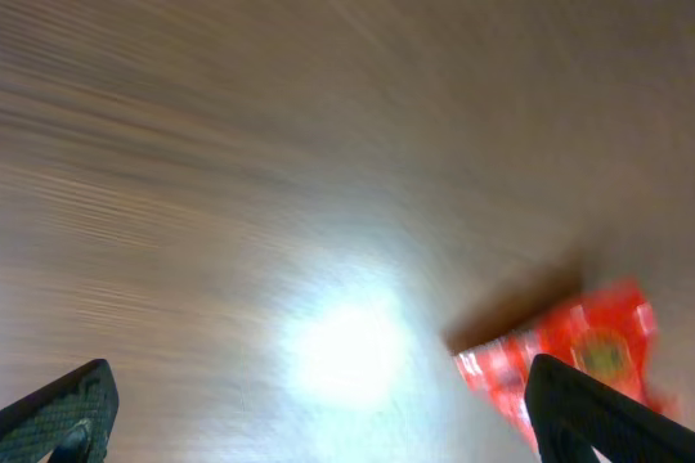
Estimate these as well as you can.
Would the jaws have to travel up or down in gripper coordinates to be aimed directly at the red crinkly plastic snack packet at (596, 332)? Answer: down
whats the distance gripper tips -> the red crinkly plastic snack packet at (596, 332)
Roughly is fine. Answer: approximately 224 millimetres
